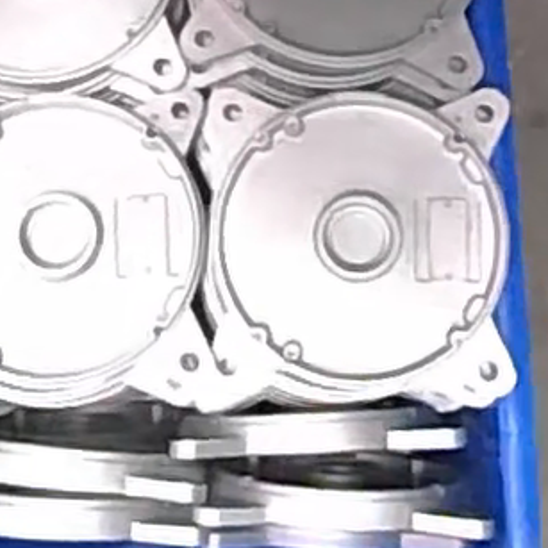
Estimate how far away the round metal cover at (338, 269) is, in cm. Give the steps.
Edges: (356, 92), (356, 402)
Physical size ≈ 15.4 cm
Size in the image = 402 - 92 = 310 px
Focal length ≈ 1170 px
Depth = focal length · physical size / size in the image = 1170 · 15.4 / 310 = 58.1 cm
